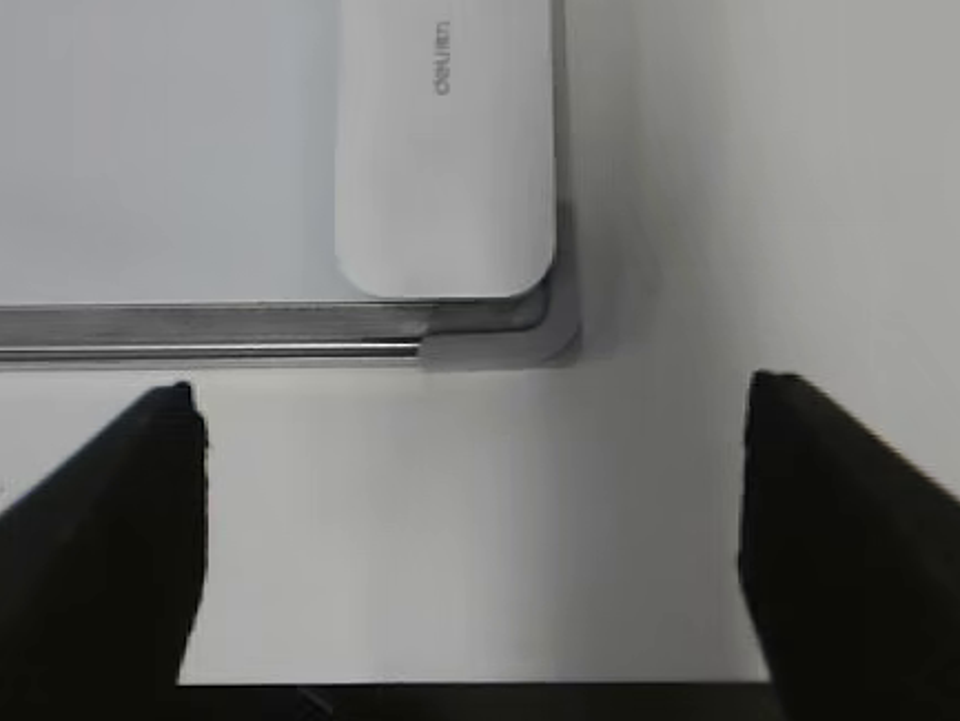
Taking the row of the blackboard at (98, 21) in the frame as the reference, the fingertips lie below it.
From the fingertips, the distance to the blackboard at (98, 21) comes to 27.2cm.
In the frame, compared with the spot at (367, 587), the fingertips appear higher.
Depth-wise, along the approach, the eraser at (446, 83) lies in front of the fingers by 19.6cm.
